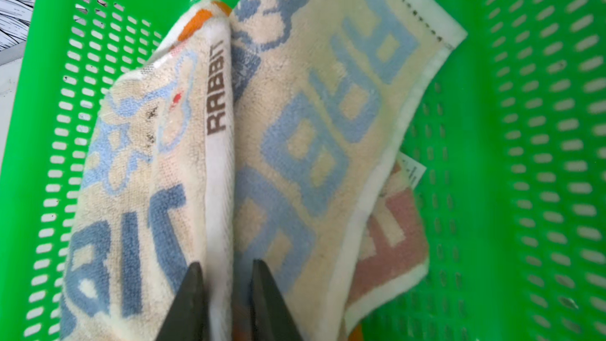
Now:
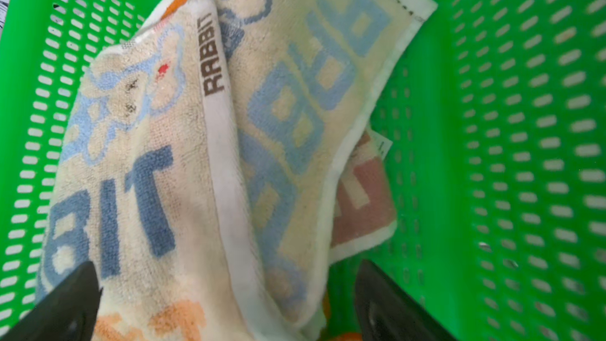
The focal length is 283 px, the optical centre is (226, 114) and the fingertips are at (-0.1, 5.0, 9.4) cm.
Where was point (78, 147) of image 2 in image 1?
[98, 176]
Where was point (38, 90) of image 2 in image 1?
[60, 116]
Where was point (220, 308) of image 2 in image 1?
out of view
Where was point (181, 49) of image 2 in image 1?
[192, 79]
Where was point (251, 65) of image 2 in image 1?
[267, 97]
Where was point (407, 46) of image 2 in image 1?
[436, 72]
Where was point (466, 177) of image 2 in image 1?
[511, 203]
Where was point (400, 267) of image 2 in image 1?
[437, 295]
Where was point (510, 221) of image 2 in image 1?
[567, 257]
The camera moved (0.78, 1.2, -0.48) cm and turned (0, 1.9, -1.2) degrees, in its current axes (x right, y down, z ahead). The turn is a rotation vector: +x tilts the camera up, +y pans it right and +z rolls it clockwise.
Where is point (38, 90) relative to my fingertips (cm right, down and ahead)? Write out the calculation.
In image 1: (60, 116)
Lens distortion: small
Corrected for the turn = (60, 116) rotated by (0, -1.9, 1.2) degrees = (47, 112)
Parallax in y = 112 - 90 = 22 px
Pixels from centre = 112 - 114 = -2 px
Depth = (focal length * move down - pixels from centre * move ahead) / parallax = (283 * 1.2 - (-2) * (-0.48)) / 22 = (339.6 - 0.96) / 22 = 338.64 / 22 = 15.4 cm
Right of the camera = (x - centre x) * depth / focal length = (38 - 226) * 15.4 / 283 = -10.2 cm
Down from the camera = (y - centre y) * depth / focal length = (90 - 114) * 15.4 / 283 = -1.3 cm
From the fingertips = (right, down, depth) - fingertips = (-10.2, -1.3, 15.4) - (-0.1, 5.0, 9.4) = (-10.1, -6.3, 6.0) cm
Between the fingers? no
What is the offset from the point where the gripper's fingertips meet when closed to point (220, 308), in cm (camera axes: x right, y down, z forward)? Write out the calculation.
In image 1: out of view, so can't triangulate
Depth: about 9.9 cm
Right of the camera: about -0.2 cm
Down from the camera: about 6.3 cm
From the fingertips = (right, down, depth) - fingertips = (-0.2, 6.3, 9.9) - (-0.1, 5.0, 9.4) = (-0.1, 1.3, 0.5) cm
Between the fingers? maybe
